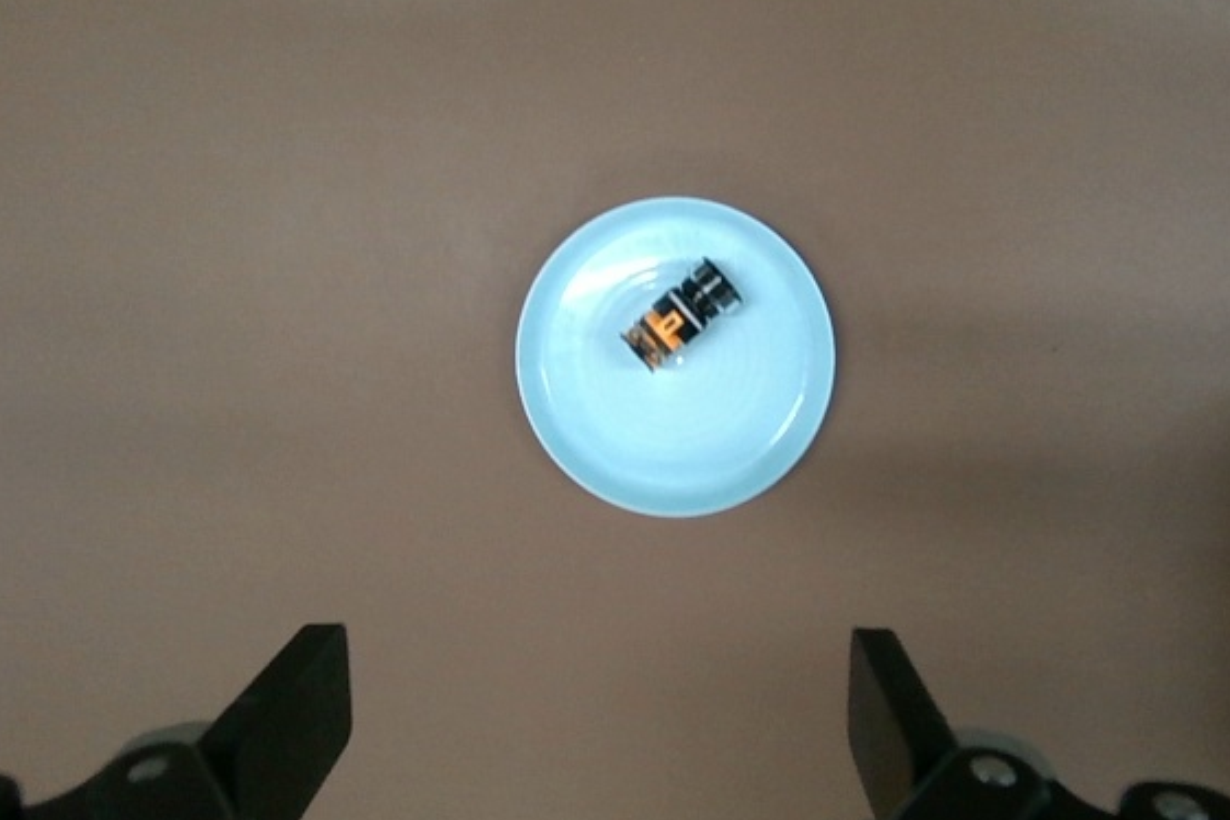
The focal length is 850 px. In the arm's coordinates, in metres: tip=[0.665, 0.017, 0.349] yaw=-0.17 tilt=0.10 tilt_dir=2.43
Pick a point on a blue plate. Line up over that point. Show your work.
Blue plate: at (693, 437)
Spot straight below the gripper: (689, 435)
Error right in the picture ~ 0.003 m
Error up in the picture ~ -0.001 m
Picture right, in the arm's axes = (cos(yaw), sin(yaw)) = (cos(-0.17), sin(-0.17)) = (0.986, -0.169)
Picture up, in the arm's axes = (-sin(yaw), cos(yaw)) = (0.169, 0.986)
Move = error right * picture right + error up * picture up = 0.003 * (0.986, -0.169) + (-0.001) * (0.169, 0.986) = (0.003, -0.001) m
Target = tip + move = (0.665, 0.017) + (0.003, -0.001) = (0.668, 0.016) m
Length of the move = sqrt(0.003**2 + (-0.001)**2) = 0.003 m
Already lined up (within 0.02 m)? 0.003 < 0.02, so yes
